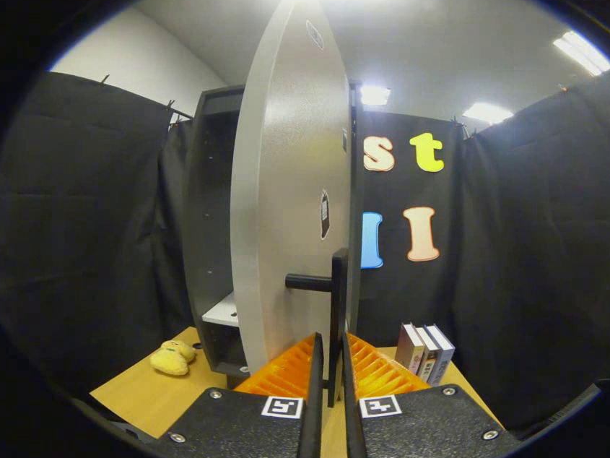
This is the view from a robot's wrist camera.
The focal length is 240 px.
Input: distance camera the spot at (466, 99)
Output: 72.6 inches
Input: distance camera the spot at (496, 253)
Output: 31.0 inches
Input: distance camera the spot at (154, 316)
Output: 38.0 inches
Input: distance camera the spot at (171, 295)
Output: 40.9 inches
Input: distance camera the spot at (404, 357)
Output: 21.9 inches
Input: distance camera the spot at (505, 149)
Output: 28.6 inches
